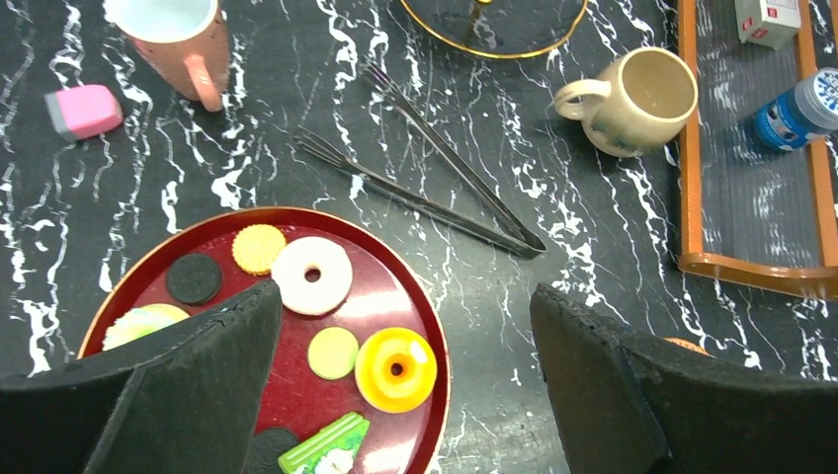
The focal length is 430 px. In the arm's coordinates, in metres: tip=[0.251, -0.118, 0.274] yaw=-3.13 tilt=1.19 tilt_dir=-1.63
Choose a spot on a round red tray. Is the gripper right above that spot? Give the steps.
Round red tray: at (306, 400)
Where the gripper would land: (366, 341)
Gap right in the image ≈ -0.049 m
Gap up in the image ≈ -0.048 m
Image right, in the arm's axes = (cos(yaw), sin(yaw)) = (cos(-3.13), sin(-3.13)) = (-1.000, -0.012)
Image up, in the arm's axes = (-sin(yaw), cos(yaw)) = (0.012, -1.000)
Move = gap right × image right + gap up × image up = -0.049 × (-1.000, -0.012) + (-0.048) × (0.012, -1.000) = (0.048, 0.049) m
New position = tip + move = (0.251, -0.118) + (0.048, 0.049) = (0.299, -0.069) m
Distance to move = √(0.048² + 0.049²) = 0.069 m
Lined up (within 0.02 m)? 0.069 ≥ 0.02, so no
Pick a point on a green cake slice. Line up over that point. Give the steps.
Green cake slice: at (324, 454)
Where the gripper would land: (366, 341)
Gap right in the image ≈ -0.030 m
Gap up in the image ≈ -0.087 m
Image right, in the arm's axes = (cos(yaw), sin(yaw)) = (cos(-3.13), sin(-3.13)) = (-1.000, -0.012)
Image up, in the arm's axes = (-sin(yaw), cos(yaw)) = (0.012, -1.000)
Move = gap right × image right + gap up × image up = -0.030 × (-1.000, -0.012) + (-0.087) × (0.012, -1.000) = (0.029, 0.087) m
New position = tip + move = (0.251, -0.118) + (0.029, 0.087) = (0.280, -0.031) m
Distance to move = √(0.029² + 0.087²) = 0.092 m
Lined up already (within 0.02 m)? 0.092 ≥ 0.02, so no
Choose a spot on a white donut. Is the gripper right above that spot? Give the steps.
White donut: at (312, 298)
Where the gripper would land: (366, 341)
Gap right in the image ≈ -0.048 m
Gap up in the image ≈ 0.036 m
Image right, in the arm's axes = (cos(yaw), sin(yaw)) = (cos(-3.13), sin(-3.13)) = (-1.000, -0.012)
Image up, in the arm's axes = (-sin(yaw), cos(yaw)) = (0.012, -1.000)
Move = gap right × image right + gap up × image up = -0.048 × (-1.000, -0.012) + 0.036 × (0.012, -1.000) = (0.048, -0.035) m
New position = tip + move = (0.251, -0.118) + (0.048, -0.035) = (0.299, -0.153) m
Distance to move = √(0.048² + (-0.035)²) = 0.059 m
Lined up (within 0.02 m)? 0.059 ≥ 0.02, so no
